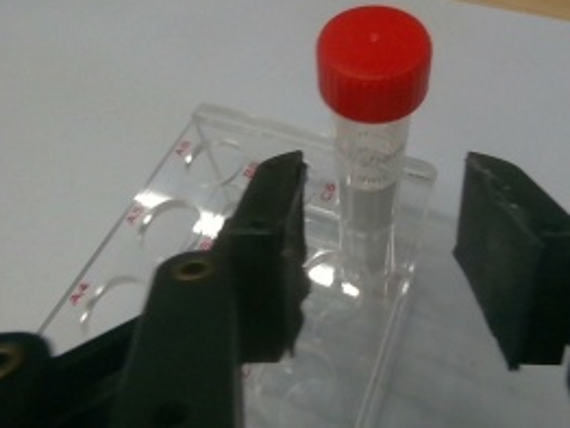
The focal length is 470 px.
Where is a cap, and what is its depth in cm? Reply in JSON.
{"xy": [373, 40], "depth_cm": 8.1}
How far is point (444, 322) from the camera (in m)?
0.178
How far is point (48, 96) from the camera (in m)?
0.261
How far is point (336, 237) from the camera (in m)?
0.192
